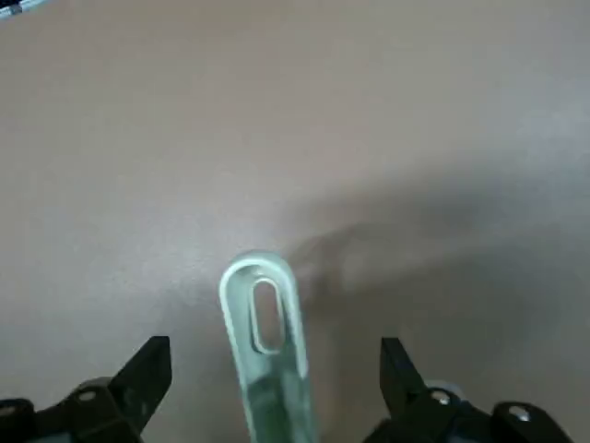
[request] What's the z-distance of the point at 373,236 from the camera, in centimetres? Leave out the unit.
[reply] 23.1
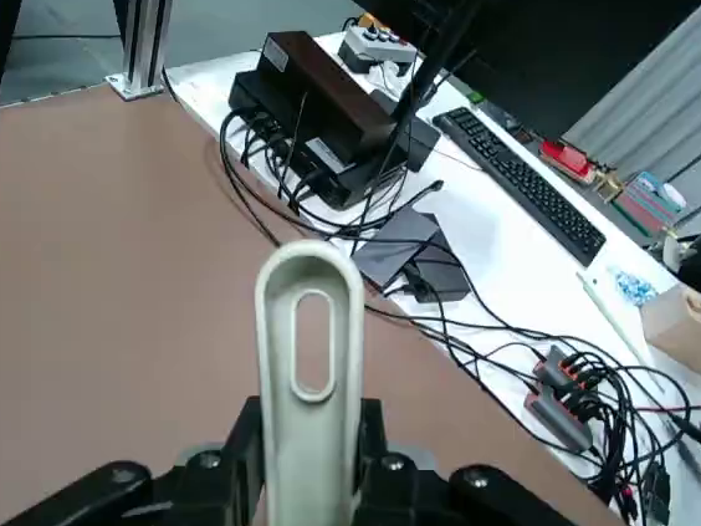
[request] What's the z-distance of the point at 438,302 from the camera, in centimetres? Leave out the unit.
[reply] 68.6
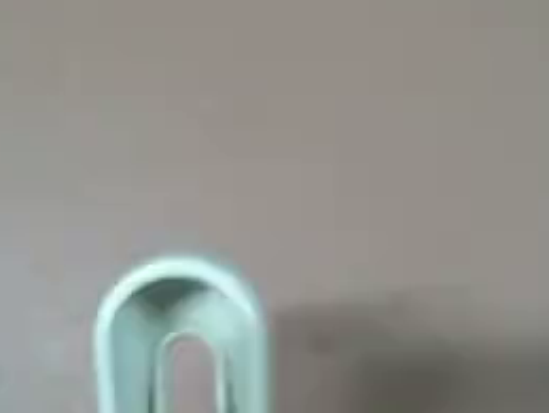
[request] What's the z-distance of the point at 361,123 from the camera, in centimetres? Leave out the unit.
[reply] 24.8
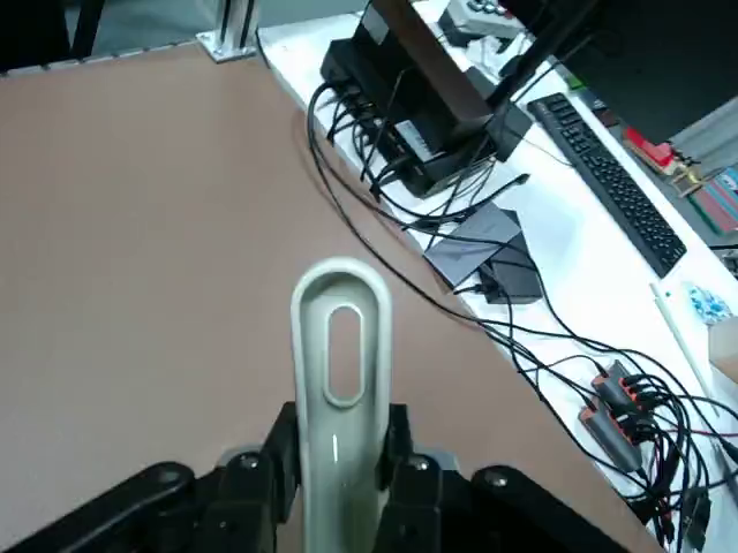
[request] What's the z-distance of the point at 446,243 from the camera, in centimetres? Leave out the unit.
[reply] 62.8
